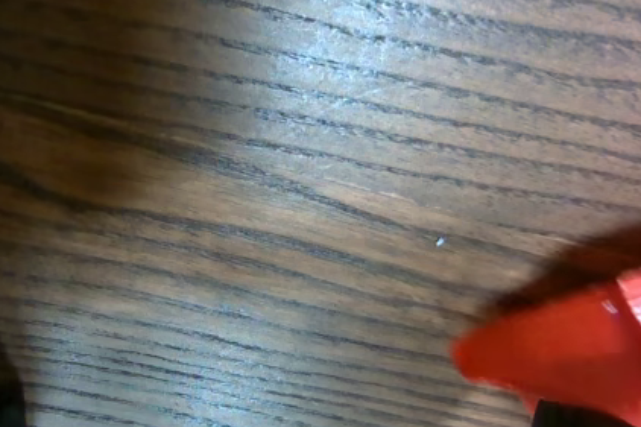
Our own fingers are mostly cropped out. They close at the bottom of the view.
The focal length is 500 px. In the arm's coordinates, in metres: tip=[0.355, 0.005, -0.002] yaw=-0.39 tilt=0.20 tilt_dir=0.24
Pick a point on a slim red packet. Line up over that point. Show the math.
Slim red packet: pixel (634, 350)
Going straight down, the gripper lands at: (257, 380)
Offset right in the picture ≈ 0.078 m
Offset up in the picture ≈ 0.007 m
Picture right, in the arm's axes = (cos(yaw), sin(yaw)) = (cos(-0.39), sin(-0.39)) = (0.925, -0.380)
Picture up, in the arm's axes = (-sin(yaw), cos(yaw)) = (0.380, 0.925)
Move = offset right · picture right + offset up · picture up = 0.078 · (0.925, -0.380) + 0.007 · (0.380, 0.925) = (0.075, -0.023) m
Target = tip + move = (0.355, 0.005) + (0.075, -0.023) = (0.430, -0.018) m
Length of the move = √(0.075² + (-0.023)²) = 0.078 m
Lined up before the move (within 0.02 m)? 0.078 ≥ 0.02, so no
